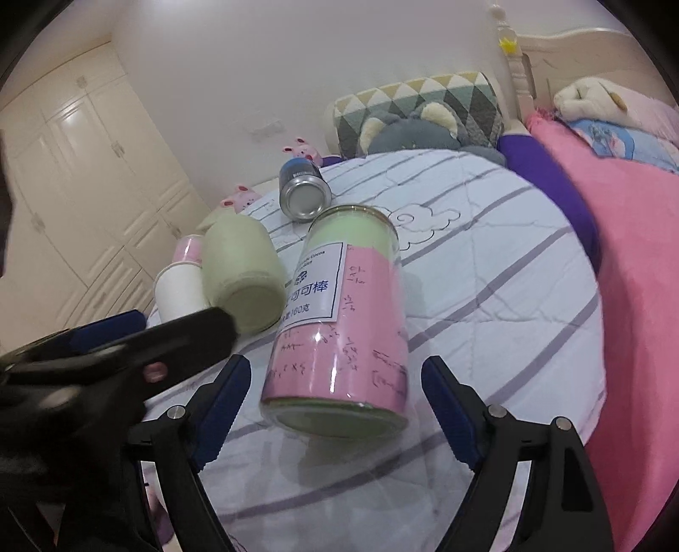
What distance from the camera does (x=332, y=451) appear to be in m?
0.12

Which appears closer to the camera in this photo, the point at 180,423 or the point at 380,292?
the point at 180,423

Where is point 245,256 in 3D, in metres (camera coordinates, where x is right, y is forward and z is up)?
(-0.071, 0.200, 0.028)

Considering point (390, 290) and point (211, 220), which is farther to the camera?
point (211, 220)

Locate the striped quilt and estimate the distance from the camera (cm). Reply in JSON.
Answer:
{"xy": [488, 297], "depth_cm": 14.7}

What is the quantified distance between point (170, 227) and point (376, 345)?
208.3cm

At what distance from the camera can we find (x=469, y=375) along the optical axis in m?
0.12

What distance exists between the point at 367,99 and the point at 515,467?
3.756ft

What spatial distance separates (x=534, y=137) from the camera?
0.58m

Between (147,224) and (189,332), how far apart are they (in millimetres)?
2018

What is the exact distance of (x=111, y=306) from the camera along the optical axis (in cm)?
129.5

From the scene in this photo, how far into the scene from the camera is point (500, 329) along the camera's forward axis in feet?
0.43

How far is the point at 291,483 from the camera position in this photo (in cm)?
11.4

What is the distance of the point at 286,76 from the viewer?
939 millimetres

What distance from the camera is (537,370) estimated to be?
103 millimetres

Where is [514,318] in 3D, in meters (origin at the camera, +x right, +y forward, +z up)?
(0.108, 0.129, -0.016)

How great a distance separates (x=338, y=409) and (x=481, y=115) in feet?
3.26

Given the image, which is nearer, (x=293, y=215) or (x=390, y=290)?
(x=390, y=290)

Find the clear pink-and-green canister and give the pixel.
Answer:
(340, 323)
